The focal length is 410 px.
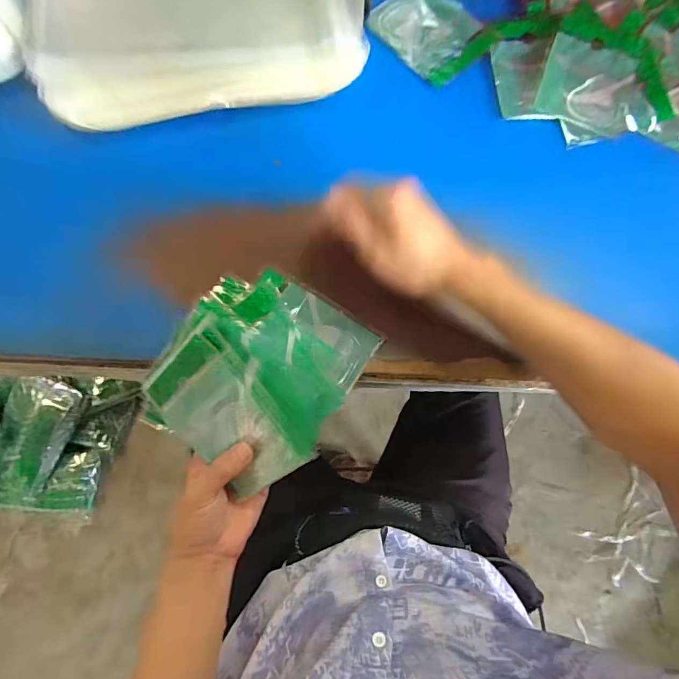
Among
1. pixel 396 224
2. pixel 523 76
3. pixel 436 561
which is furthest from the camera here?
pixel 523 76

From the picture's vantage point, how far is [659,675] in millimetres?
246

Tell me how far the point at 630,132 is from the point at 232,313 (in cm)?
50.6

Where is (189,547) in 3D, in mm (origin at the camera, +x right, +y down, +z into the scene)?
(-129, 180, 353)

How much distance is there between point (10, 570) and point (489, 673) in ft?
3.889

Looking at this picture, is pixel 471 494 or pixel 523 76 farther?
pixel 471 494

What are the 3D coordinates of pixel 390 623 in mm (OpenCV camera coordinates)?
(44, 248, 355)

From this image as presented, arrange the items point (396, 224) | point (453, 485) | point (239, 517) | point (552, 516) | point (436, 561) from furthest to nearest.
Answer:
point (552, 516) > point (453, 485) > point (436, 561) > point (239, 517) > point (396, 224)

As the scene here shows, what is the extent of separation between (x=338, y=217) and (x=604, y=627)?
1216 mm

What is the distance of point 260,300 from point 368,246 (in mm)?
113

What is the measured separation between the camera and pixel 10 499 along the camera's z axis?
0.993 meters

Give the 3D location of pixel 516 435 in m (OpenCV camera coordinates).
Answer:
(0.487, 0.267, 1.133)

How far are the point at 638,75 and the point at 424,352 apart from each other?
417 millimetres

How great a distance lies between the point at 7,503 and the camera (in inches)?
39.25

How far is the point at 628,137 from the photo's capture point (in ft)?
1.625

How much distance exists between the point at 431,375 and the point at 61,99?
1.491 ft

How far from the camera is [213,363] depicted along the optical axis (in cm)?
33.4

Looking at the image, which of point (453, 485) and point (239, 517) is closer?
point (239, 517)

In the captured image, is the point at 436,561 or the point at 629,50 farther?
the point at 629,50

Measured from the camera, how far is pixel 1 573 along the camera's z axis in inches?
39.72

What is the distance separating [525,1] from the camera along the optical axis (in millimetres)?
511

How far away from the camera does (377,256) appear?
337mm

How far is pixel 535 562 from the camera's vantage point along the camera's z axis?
1.018m
